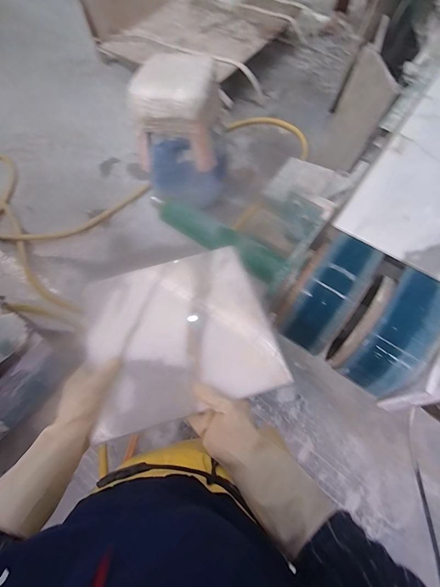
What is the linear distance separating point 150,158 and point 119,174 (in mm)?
531

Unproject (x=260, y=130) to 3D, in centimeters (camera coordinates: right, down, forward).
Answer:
(25.9, -104.8, 197.5)

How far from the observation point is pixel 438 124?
0.860 metres

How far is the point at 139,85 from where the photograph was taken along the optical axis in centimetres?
113.1

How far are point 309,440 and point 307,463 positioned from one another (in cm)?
8.4

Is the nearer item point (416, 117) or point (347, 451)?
point (416, 117)

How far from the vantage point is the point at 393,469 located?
1172mm

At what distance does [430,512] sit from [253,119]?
2.085m

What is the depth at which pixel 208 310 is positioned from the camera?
542mm

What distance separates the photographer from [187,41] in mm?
2004

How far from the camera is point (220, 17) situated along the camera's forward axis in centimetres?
208.4

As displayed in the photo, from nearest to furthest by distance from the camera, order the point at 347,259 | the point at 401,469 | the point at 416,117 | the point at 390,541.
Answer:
the point at 347,259 < the point at 416,117 < the point at 390,541 < the point at 401,469

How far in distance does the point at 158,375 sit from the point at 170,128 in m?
1.094

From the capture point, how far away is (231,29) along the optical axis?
202.5cm

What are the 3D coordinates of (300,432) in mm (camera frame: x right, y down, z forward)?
(323, 552, 1227)

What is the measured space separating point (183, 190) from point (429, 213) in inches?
41.38

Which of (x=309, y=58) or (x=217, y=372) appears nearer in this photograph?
(x=217, y=372)

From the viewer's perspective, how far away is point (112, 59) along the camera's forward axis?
2078mm

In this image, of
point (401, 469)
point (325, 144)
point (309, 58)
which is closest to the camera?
point (401, 469)

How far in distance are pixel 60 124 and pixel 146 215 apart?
1.113m

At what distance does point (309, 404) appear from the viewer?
1254mm

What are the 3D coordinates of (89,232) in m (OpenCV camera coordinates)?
(-0.697, -0.326, 1.638)
